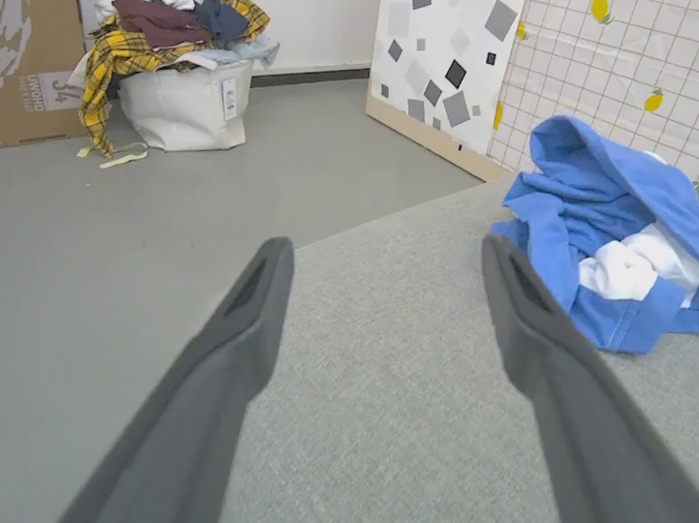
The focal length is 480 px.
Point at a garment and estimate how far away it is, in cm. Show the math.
Location: (170, 25)
Endpoints: (118, 13), (209, 40)
Span in the image = √((209 - 118)² + (40 - 13)²) = 95 px
Real span ≈ 22.3 cm
Depth = focal length × real span / span in the image = 480 × 22.3 / 95 = 112.7 cm
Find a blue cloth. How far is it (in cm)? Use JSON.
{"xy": [605, 190], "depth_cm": 36.7}
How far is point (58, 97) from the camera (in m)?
1.274
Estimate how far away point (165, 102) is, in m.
1.261
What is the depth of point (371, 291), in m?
0.363
